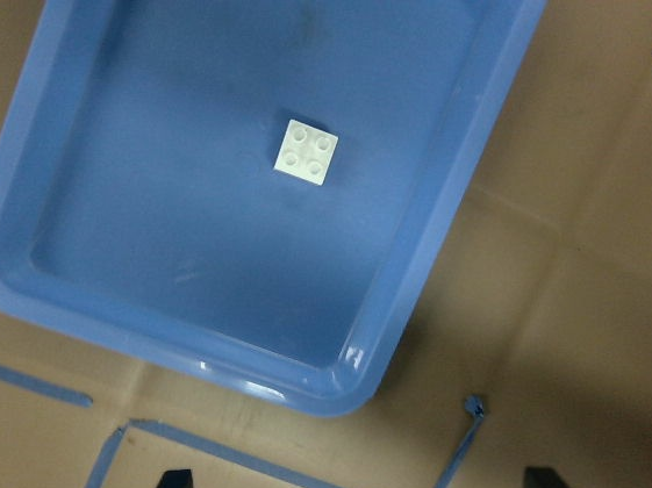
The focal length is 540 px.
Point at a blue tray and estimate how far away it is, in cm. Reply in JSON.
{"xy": [138, 229], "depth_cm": 37.4}
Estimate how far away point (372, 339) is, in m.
0.366
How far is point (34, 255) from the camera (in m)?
0.363
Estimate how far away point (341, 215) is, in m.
0.395
